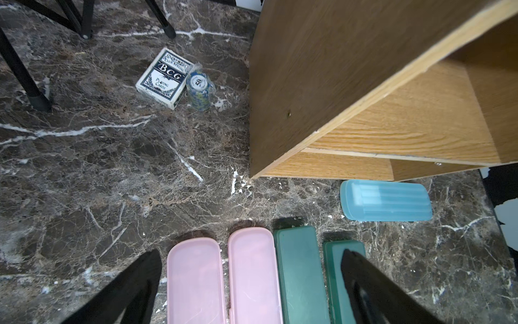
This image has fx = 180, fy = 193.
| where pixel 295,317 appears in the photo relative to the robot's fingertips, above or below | below |
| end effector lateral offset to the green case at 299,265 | 7.1 centimeters to the right |
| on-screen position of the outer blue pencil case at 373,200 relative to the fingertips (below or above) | above |
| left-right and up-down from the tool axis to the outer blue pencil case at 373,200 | 23.5 centimeters to the right and 14.5 centimeters down |
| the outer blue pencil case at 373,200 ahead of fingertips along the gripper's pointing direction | 22.2 centimeters |
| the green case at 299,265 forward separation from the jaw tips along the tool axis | 12.1 centimeters |
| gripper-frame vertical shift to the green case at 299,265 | 18.2 centimeters down |
